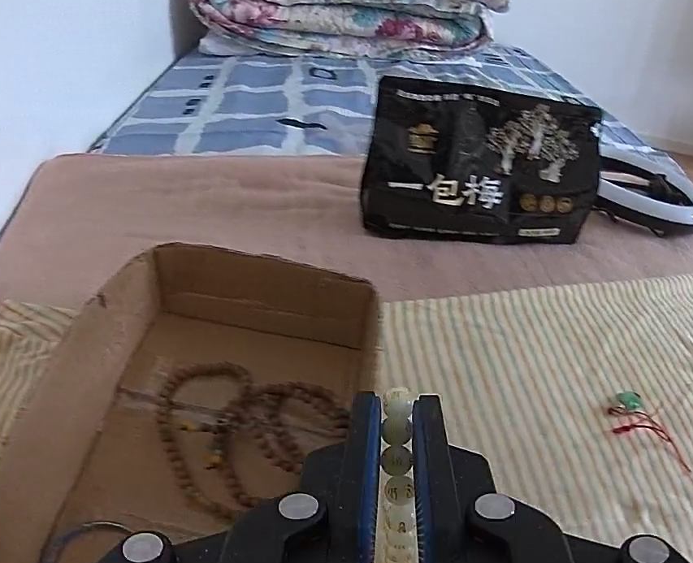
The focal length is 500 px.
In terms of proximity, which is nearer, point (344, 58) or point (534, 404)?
point (534, 404)

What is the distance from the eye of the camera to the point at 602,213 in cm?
59.5

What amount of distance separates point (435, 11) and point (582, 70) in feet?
2.910

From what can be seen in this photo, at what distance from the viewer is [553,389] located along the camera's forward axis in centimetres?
35.6

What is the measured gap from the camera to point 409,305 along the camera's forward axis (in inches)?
16.56

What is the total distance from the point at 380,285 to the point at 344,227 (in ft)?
0.321

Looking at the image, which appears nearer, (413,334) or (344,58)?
(413,334)

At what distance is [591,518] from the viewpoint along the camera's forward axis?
0.879ft

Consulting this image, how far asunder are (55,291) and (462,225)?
40.0cm

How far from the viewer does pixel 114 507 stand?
25.1 cm

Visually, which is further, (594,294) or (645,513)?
(594,294)

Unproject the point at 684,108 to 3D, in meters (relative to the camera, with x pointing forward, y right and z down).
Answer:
(1.736, 1.460, -0.770)

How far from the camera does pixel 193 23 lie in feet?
3.962

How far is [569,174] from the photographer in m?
0.486

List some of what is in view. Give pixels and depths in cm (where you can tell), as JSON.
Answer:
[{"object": "cardboard box", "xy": [261, 278], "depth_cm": 35.3}, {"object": "pale bead bracelet", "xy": [398, 460]}, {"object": "dark bangle", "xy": [66, 549]}, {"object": "black printed bag", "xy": [480, 176], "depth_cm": 48.4}]

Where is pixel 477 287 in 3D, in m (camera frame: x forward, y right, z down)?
(0.454, 0.121, 0.005)

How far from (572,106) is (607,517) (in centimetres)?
39.3

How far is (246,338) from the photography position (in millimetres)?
368
